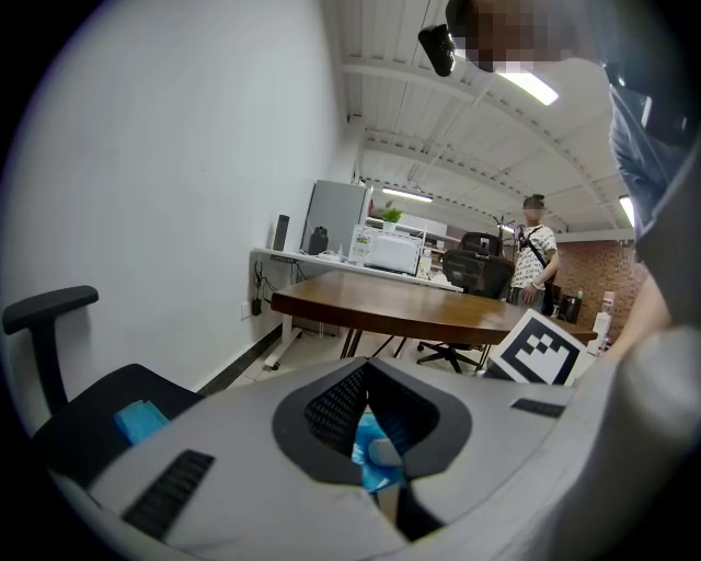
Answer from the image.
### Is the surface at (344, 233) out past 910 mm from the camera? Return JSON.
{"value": true}

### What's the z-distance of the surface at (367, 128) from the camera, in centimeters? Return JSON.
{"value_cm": 205.6}

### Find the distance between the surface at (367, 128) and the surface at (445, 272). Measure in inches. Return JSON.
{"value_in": 97.3}

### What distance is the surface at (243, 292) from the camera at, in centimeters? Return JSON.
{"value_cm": 79.3}

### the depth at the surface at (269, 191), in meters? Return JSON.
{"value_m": 0.824}

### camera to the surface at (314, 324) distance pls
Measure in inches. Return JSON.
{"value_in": 60.5}

